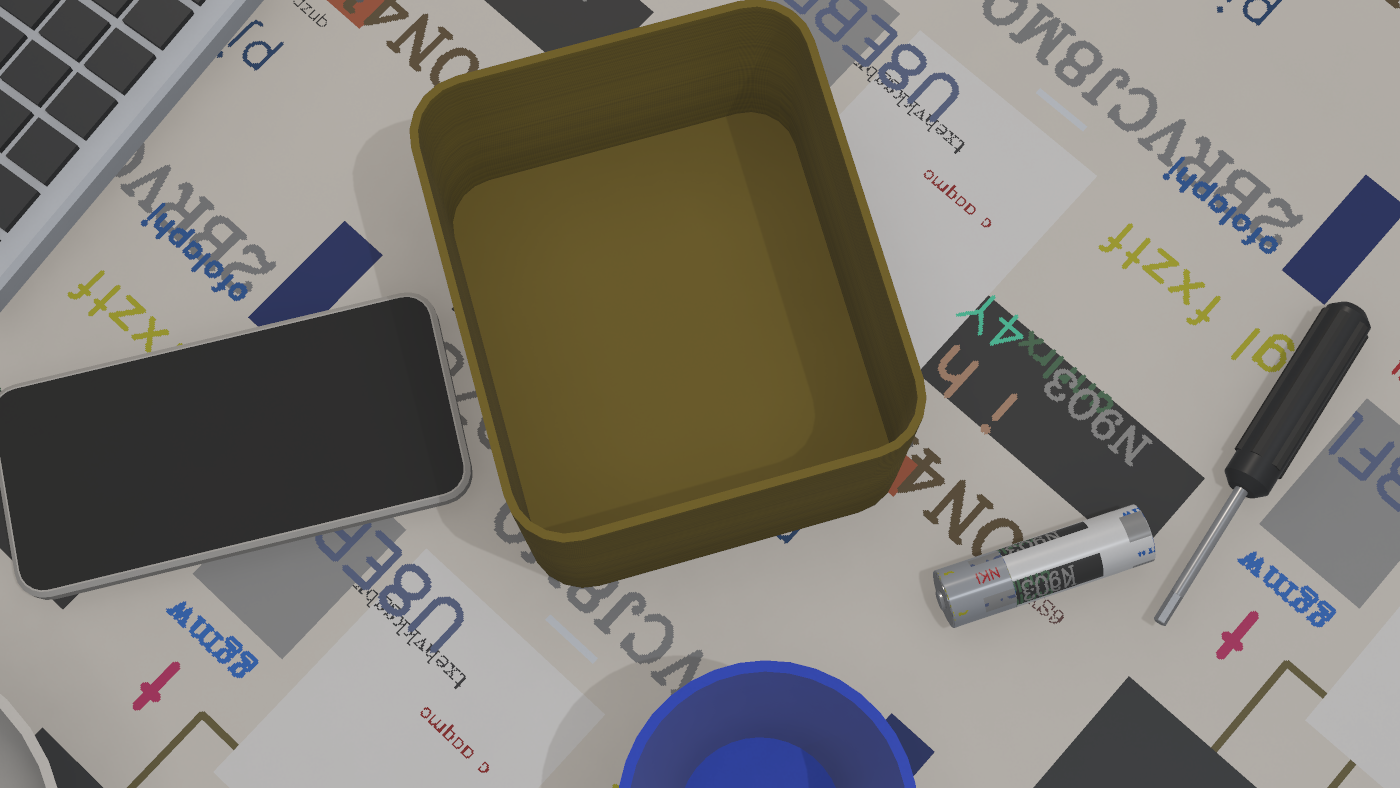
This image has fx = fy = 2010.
Prompt: 4 centimeters of clearance, enough for the battery located at (1044, 565)?
Response: yep

Prompt: What's the 3D distance the bin located at (668, 291) to the screwdriver located at (1282, 424)?
Response: 19.4 centimeters

